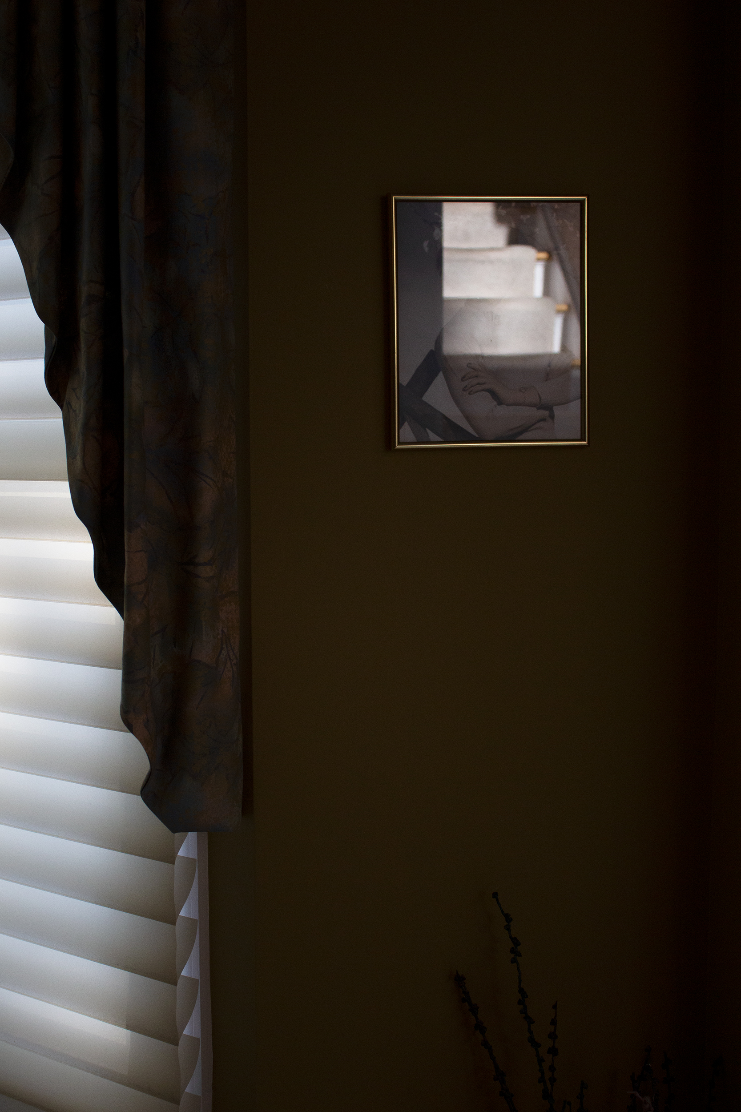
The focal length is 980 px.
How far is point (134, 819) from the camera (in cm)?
140.1
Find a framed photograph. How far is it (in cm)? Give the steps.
Location: (489, 321)
Edges: (486, 197), (491, 444)
Span in pixels = sqrt((491 - 486)^2 + (444 - 197)^2) = 247 px
Physical span: about 34.0 cm
Distance = focal length * physical span / span in pixels = 980 * 34.0 / 247 = 134.9 cm
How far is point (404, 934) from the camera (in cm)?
139.4
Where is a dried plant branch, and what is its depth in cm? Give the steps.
Location: (553, 1048)
Edges: (551, 1099), (557, 1000)
Span in pixels = sqrt((557 - 551)^2 + (1099 - 1000)^2) = 99 px
Physical span: about 13.8 cm
Distance = focal length * physical span / span in pixels = 980 * 13.8 / 99 = 136.6 cm
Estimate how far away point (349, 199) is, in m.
1.334
